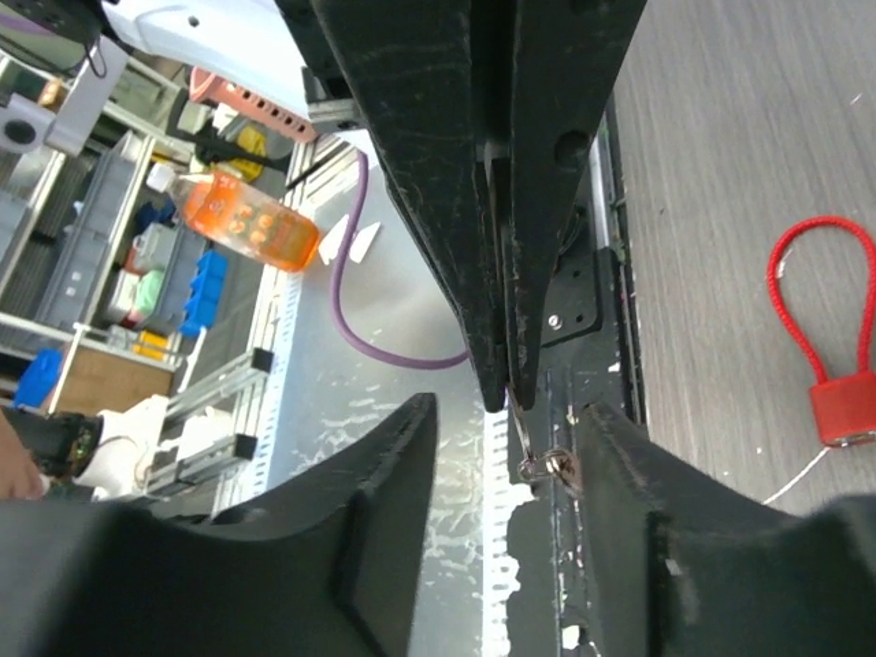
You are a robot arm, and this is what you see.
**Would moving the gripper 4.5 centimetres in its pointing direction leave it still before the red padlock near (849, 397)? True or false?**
True

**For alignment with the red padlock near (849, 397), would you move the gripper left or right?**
From what I can see, right.

